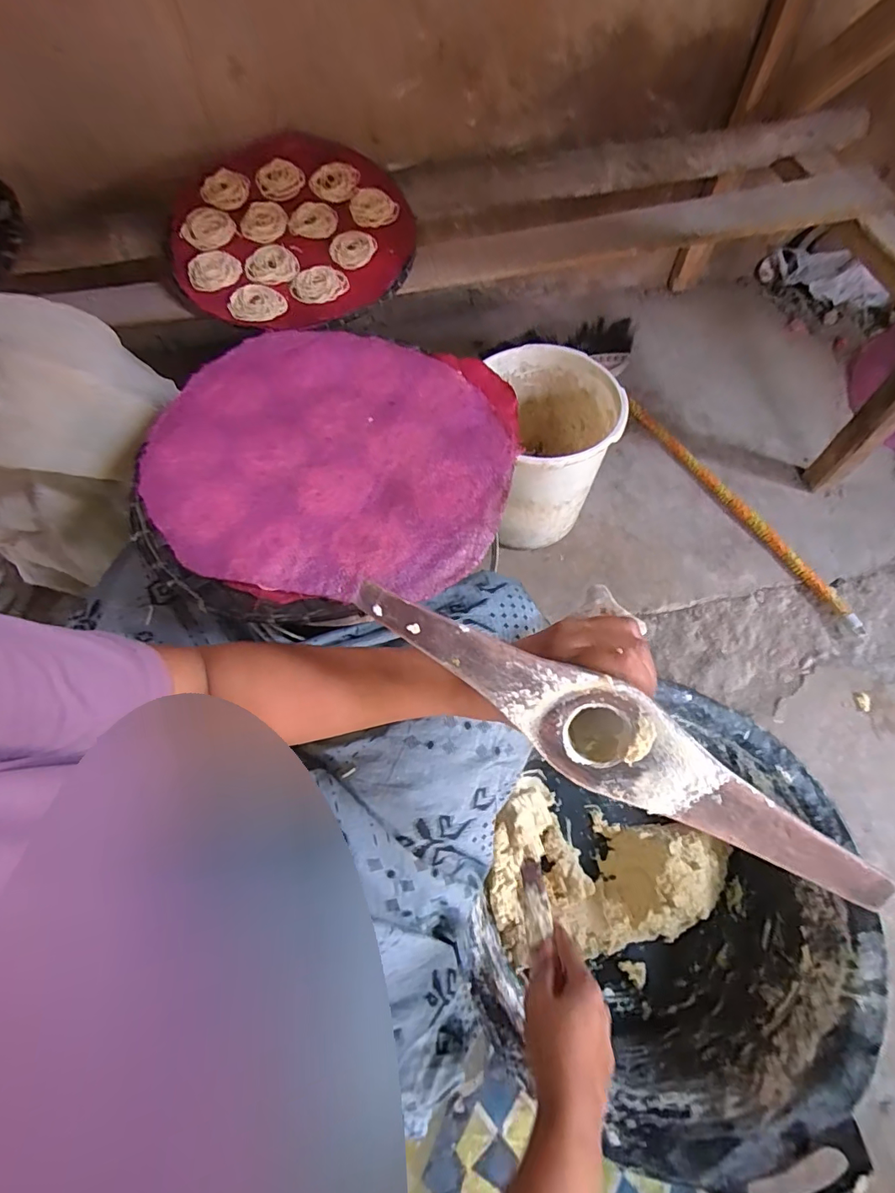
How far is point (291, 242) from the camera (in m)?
0.698
